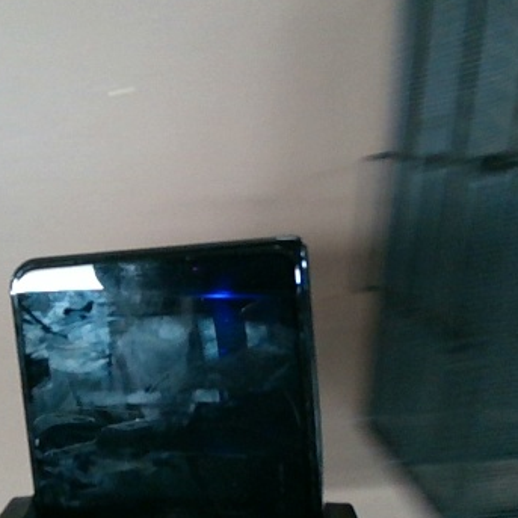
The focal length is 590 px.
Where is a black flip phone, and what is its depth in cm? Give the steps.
Pixel: (169, 366)
Edge pixels: (34, 472), (319, 452)
Size in the image = sqrt((319 - 34)**2 + (472 - 452)**2) = 286 px
Actual size ~ 7.3 cm
Distance from the camera = focal length * actual size / size in the image = 590 * 7.3 / 286 = 15.1 cm
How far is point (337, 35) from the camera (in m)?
0.359
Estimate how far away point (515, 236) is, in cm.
39.7
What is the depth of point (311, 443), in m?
0.146
